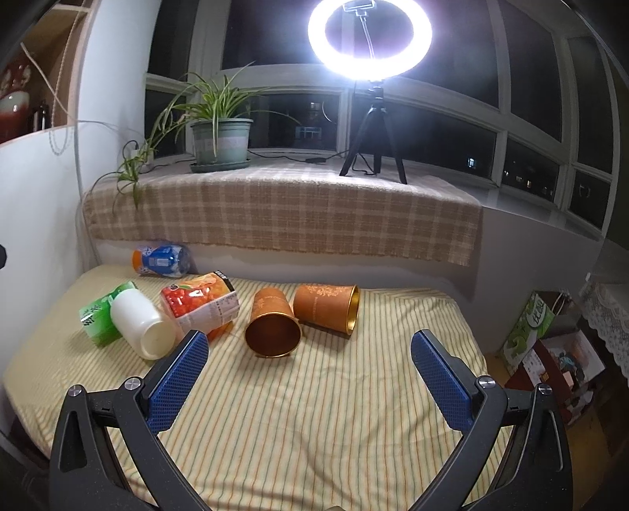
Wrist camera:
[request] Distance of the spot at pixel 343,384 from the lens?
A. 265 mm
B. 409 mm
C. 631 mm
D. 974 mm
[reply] A
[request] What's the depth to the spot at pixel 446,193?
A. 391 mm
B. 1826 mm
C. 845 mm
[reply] A
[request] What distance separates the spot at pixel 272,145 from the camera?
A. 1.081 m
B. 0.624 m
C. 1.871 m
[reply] A
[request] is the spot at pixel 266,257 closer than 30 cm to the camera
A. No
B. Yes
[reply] A
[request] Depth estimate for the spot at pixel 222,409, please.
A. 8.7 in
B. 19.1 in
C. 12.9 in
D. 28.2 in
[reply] A
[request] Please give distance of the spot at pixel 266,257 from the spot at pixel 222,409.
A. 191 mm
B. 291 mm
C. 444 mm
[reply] B
